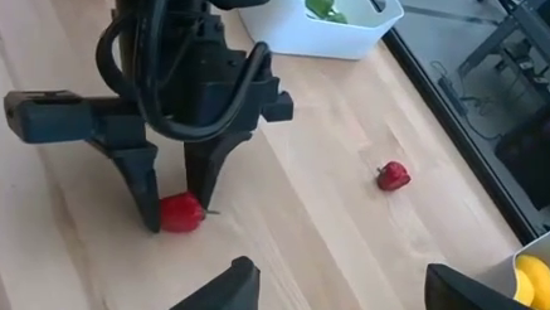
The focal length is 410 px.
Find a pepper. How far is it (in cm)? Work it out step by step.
Location: (183, 213)
Endpoints: (160, 212), (204, 212)
Size in the image = 204 − 160 = 44 px
True size ≈ 3.1 cm
Distance from the camera = focal length × true size ÷ size in the image = 410 × 3.1 ÷ 44 = 28.9 cm
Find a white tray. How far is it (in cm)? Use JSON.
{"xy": [337, 30], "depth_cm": 48.1}
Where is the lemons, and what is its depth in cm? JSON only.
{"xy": [535, 284], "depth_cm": 42.3}
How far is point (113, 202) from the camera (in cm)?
29.8
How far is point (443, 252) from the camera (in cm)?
45.2
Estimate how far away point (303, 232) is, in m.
0.37
